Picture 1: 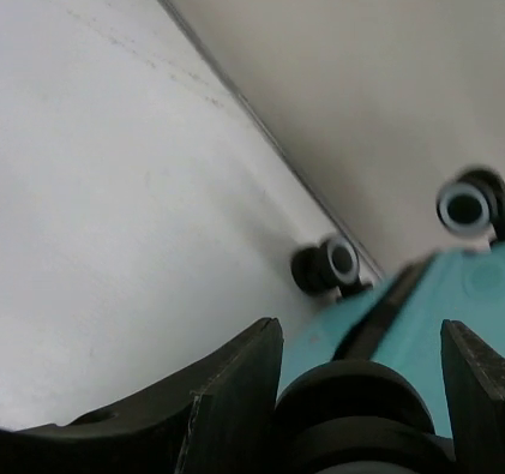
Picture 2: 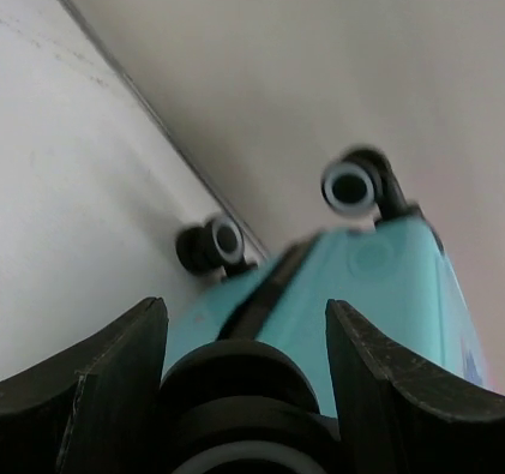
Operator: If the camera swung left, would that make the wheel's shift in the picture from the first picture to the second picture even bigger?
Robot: No.
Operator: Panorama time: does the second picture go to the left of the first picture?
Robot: No.
